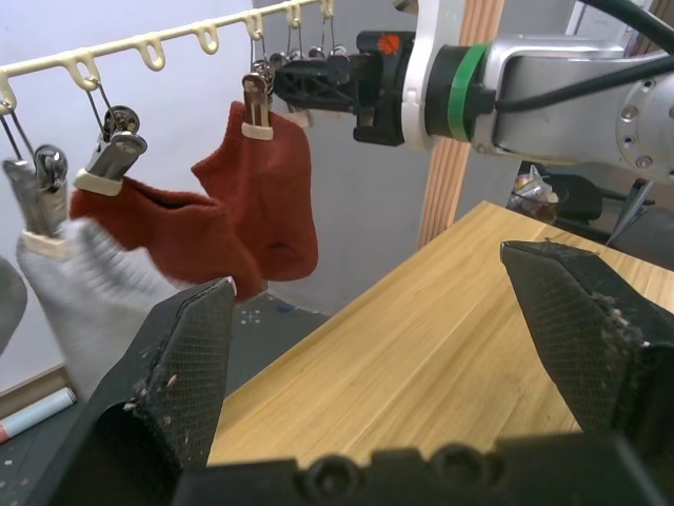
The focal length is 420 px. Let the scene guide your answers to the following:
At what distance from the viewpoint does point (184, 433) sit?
0.07 meters

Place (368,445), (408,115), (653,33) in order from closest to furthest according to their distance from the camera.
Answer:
(653,33)
(408,115)
(368,445)

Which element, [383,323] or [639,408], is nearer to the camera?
[639,408]

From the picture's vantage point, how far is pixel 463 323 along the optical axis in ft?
1.52

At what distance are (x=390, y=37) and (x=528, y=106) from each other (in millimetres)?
85

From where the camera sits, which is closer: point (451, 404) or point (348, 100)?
point (348, 100)

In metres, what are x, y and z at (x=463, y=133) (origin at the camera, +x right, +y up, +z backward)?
(0.068, 0.063, -0.229)

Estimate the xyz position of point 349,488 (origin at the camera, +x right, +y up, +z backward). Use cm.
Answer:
(0.1, -3.1, -5.2)

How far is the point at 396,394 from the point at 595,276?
1.076 feet

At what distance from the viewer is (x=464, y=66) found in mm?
216

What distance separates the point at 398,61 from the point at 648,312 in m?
0.20

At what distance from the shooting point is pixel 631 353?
2.39 inches

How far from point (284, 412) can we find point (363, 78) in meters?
0.27

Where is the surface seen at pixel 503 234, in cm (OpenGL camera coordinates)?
(24.5, 1.9, -62.3)

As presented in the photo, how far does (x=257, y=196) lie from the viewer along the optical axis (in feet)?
1.11

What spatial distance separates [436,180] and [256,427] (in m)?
0.41

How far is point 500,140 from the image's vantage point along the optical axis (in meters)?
0.22

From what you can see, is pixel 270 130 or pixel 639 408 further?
pixel 270 130

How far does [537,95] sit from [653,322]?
0.565ft

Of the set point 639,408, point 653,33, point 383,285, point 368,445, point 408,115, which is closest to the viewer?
point 639,408

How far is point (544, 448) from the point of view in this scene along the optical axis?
2.08 inches

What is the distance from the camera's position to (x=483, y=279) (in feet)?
1.75

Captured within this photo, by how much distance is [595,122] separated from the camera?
0.20 meters
